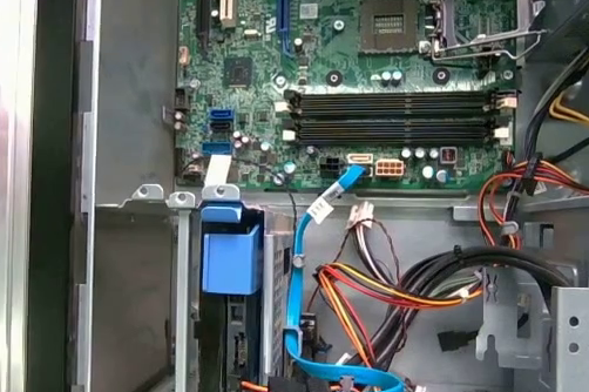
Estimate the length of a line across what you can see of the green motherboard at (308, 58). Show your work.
True span: about 24.0 cm
Opposite edges: (178, 56), (514, 63)
Span in the image = sqrt((514 - 178)^2 + (63 - 56)^2) = 336 px
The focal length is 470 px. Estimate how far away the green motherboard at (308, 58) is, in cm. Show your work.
Depth = focal length * true span / span in the image = 470 * 24.0 / 336 = 33.6 cm
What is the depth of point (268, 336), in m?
0.210
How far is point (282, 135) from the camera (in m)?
0.341
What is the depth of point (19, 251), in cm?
39.7
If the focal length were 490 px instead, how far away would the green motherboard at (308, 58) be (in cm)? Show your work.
Depth = focal length * true span / span in the image = 490 * 24.0 / 336 = 35.0 cm
